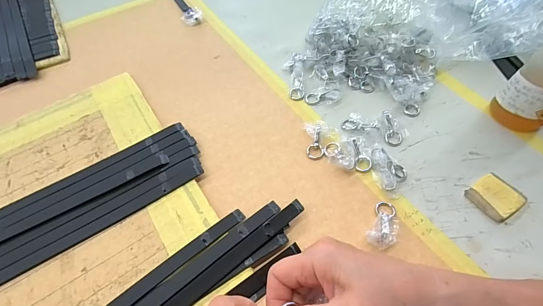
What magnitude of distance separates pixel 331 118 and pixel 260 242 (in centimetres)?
20.9

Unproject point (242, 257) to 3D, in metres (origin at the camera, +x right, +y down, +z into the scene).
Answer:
(-0.030, 0.107, 0.310)

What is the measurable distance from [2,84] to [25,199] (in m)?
0.250

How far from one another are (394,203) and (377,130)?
4.13 inches

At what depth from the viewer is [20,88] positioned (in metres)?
0.492

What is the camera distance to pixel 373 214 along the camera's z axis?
0.344 m

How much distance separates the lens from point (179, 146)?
39.9 cm

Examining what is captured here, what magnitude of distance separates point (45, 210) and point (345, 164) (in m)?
0.362

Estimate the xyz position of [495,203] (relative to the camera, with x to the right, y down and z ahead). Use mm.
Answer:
(250, 57, 336)

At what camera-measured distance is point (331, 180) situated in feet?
1.232

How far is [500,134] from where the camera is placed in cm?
39.7

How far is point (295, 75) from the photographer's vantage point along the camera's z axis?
464mm

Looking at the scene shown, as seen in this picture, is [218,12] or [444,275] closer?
[444,275]

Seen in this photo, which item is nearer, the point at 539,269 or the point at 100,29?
the point at 539,269

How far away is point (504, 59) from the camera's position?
48.1 centimetres

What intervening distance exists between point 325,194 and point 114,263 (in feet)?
0.807

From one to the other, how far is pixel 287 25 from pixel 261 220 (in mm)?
384

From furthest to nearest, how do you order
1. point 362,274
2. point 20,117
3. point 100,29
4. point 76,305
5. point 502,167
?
point 100,29, point 20,117, point 502,167, point 76,305, point 362,274

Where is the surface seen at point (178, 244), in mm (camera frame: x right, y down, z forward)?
(-101, 99, 326)

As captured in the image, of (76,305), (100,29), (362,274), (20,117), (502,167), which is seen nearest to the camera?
(362,274)

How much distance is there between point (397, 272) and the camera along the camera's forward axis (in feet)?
0.712

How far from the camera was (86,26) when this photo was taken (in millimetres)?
579

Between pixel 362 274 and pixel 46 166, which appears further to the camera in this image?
pixel 46 166
